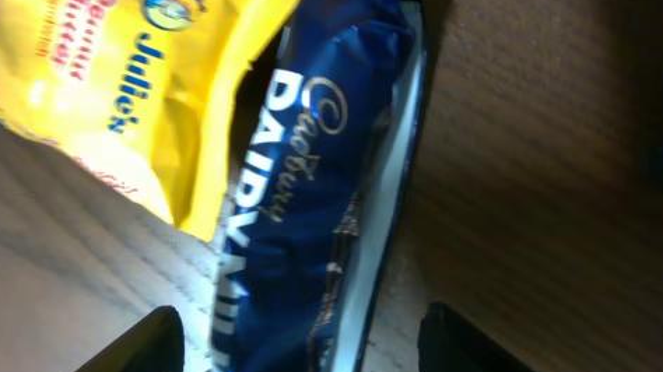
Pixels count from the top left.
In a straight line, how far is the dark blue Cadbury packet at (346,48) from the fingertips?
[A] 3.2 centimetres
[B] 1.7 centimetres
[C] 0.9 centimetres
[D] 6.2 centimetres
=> [D]
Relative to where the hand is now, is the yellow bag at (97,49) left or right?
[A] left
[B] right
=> [A]
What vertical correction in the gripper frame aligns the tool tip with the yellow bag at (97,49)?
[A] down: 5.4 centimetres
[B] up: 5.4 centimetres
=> [B]
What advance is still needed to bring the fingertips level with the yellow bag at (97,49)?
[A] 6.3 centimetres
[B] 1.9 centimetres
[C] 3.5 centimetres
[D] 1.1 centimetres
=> [C]
